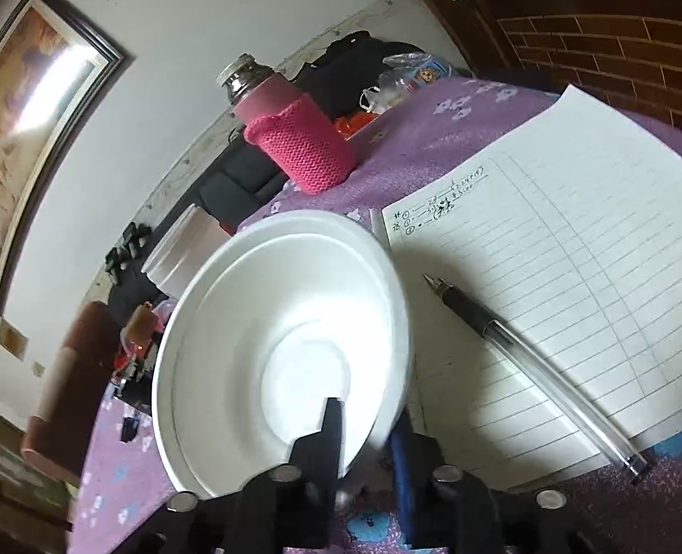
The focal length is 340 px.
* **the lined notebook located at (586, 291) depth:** 0.109 meters
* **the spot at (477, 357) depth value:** 0.130 meters
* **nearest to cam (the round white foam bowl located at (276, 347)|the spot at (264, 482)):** The spot at (264, 482)
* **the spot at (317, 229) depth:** 0.166 meters
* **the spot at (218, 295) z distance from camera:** 0.192 meters
